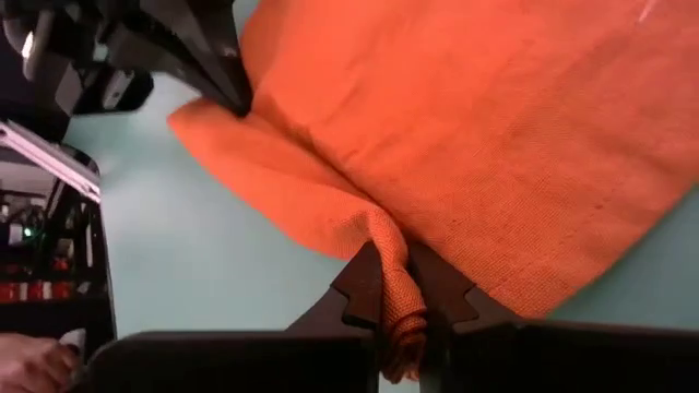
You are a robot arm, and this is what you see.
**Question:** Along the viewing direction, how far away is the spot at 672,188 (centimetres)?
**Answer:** 8.5 cm, roughly.

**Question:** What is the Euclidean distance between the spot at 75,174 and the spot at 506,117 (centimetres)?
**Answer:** They're about 52.7 cm apart.

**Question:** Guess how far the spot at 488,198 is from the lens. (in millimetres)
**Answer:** The camera is 103 mm from the spot at 488,198.

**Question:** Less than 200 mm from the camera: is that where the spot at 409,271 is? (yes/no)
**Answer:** yes

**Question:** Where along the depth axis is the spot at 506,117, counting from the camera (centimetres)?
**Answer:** The camera is 10.3 cm from the spot at 506,117.

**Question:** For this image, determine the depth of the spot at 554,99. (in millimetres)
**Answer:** About 96 mm from the camera.

